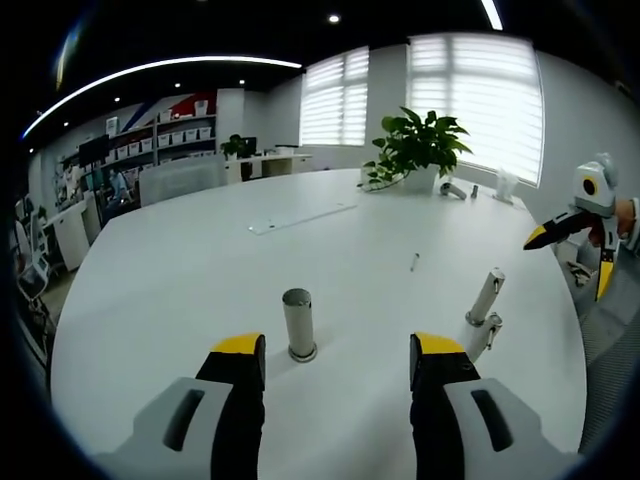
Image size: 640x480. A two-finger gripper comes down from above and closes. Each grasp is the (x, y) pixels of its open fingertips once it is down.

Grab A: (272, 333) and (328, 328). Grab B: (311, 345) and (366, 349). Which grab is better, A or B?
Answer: A

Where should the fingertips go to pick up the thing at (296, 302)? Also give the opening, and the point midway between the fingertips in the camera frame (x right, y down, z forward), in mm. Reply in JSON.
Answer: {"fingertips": [[281, 338], [315, 314]], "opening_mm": 35, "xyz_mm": [-26, 62, 149]}

